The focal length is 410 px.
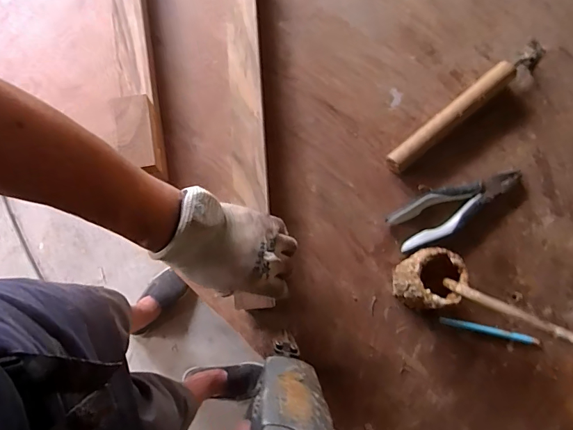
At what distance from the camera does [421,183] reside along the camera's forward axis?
592mm

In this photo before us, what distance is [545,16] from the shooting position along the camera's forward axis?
663 mm

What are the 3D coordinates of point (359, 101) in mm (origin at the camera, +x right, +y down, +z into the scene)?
(112, -172, 621)

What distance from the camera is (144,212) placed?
36.4cm

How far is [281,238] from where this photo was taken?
45.1 centimetres

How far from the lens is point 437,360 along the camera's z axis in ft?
1.749

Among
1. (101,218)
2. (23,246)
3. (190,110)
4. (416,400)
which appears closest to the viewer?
(101,218)

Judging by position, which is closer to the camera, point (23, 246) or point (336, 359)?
point (336, 359)

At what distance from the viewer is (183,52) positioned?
25.72 inches

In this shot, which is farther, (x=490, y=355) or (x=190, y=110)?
(x=190, y=110)

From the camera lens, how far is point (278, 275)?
450 millimetres

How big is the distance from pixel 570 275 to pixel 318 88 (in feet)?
1.463

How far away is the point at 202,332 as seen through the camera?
1.347 metres

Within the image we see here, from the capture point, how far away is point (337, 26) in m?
0.653

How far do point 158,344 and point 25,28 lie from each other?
0.982 metres

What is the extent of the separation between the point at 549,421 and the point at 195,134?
61.5cm

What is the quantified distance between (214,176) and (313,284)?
21.4 cm

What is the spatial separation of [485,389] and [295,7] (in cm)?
62.2

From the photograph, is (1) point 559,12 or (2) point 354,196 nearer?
(2) point 354,196

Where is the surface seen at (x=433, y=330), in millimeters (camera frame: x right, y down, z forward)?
(195, 154, 542)

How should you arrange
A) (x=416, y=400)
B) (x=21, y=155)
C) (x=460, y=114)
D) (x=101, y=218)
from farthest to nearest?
(x=460, y=114) → (x=416, y=400) → (x=101, y=218) → (x=21, y=155)

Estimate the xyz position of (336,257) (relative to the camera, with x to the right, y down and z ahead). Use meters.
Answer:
(0.069, 0.058, 0.565)

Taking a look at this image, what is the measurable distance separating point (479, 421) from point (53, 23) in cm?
88.1
